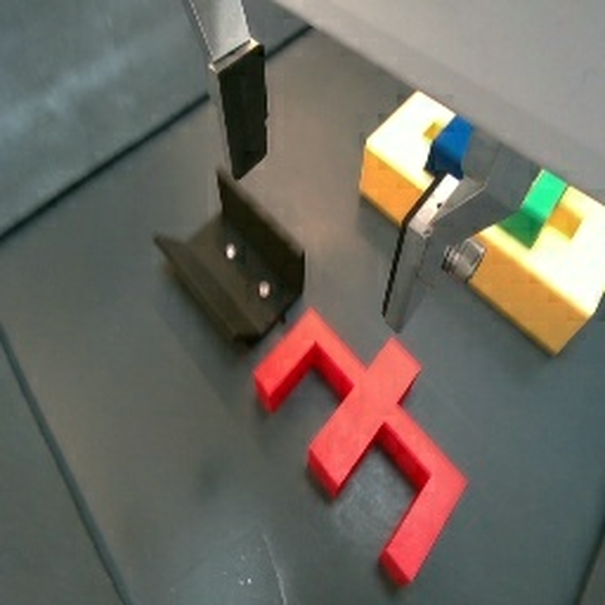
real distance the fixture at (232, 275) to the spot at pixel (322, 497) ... 17.8 centimetres
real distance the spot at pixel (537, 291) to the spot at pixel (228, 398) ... 27.6 centimetres
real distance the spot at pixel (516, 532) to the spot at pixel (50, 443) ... 37.3 centimetres
